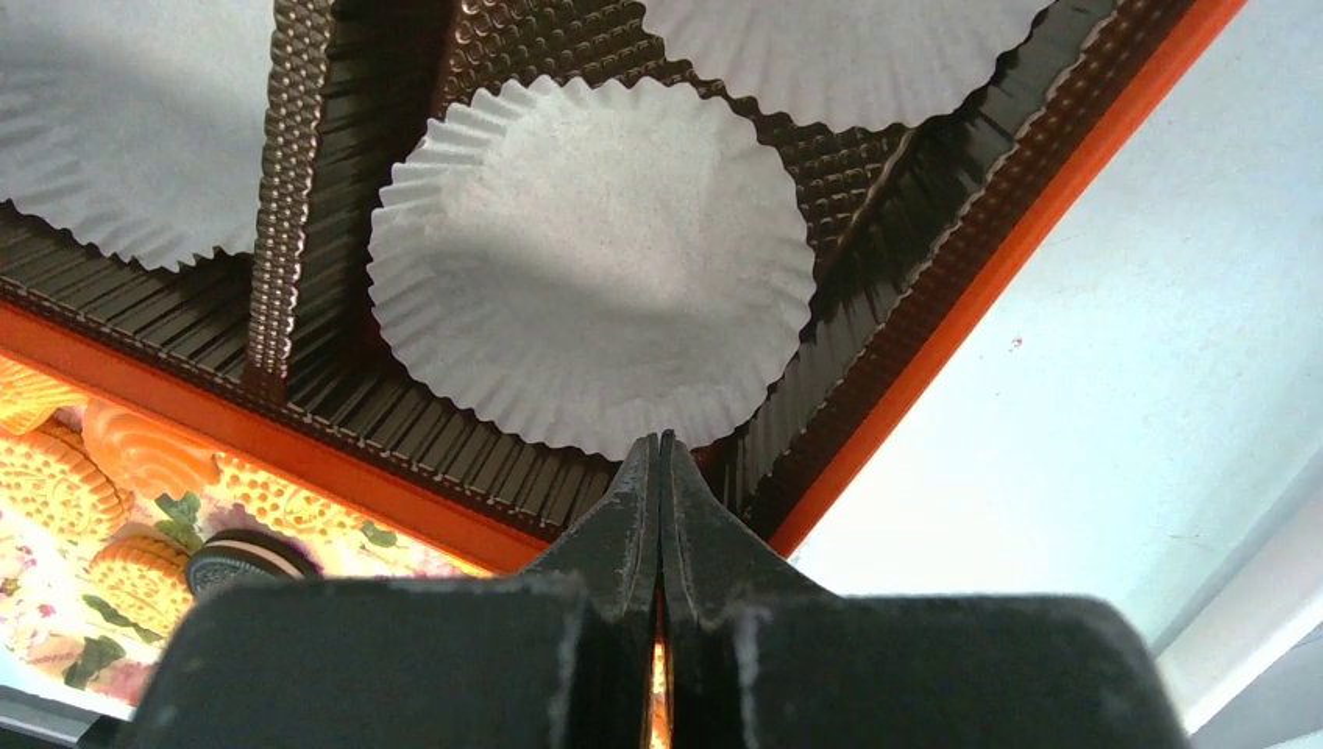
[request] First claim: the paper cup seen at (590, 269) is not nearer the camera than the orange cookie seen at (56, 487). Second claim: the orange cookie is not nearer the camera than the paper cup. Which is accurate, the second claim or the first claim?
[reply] the second claim
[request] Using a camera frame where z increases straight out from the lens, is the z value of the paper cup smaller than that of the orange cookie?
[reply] yes
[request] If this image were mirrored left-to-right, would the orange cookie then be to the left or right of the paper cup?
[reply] right
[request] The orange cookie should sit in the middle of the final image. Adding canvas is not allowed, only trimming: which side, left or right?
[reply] right
